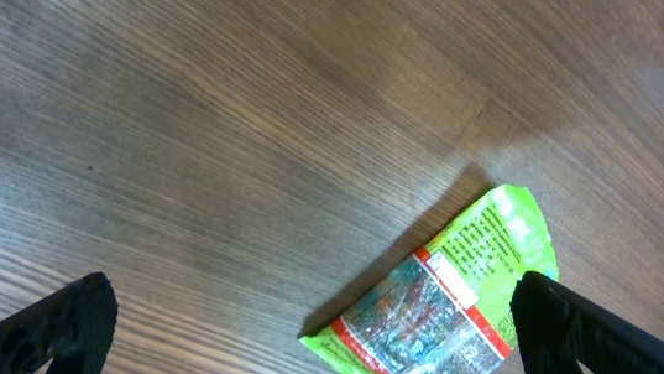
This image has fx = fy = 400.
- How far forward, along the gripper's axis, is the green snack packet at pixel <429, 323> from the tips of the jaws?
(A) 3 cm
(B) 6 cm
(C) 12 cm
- C
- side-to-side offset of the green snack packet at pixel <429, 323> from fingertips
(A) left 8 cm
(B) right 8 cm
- B
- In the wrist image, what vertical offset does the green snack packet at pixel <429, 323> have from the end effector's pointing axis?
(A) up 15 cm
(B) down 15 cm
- B
